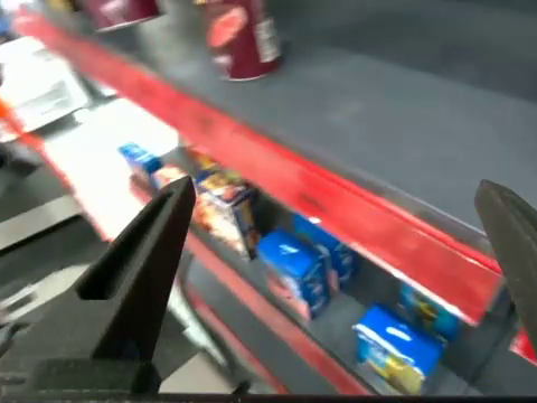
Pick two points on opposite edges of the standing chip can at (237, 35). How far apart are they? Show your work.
Real span ~ 6.2 cm
Edge pixels: (207, 44), (274, 25)
Span in the image = sqrt((274 - 207)**2 + (44 - 25)**2) = 70 px
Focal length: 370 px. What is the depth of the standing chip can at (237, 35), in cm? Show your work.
Distance from the camera = focal length * real span / span in the image = 370 * 6.2 / 70 = 32.8 cm
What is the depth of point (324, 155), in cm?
25.4
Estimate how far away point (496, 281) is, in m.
0.18
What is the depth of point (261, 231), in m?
0.63
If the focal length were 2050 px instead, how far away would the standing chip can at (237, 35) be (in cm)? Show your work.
Distance from the camera = focal length * real span / span in the image = 2050 * 6.2 / 70 = 181.6 cm
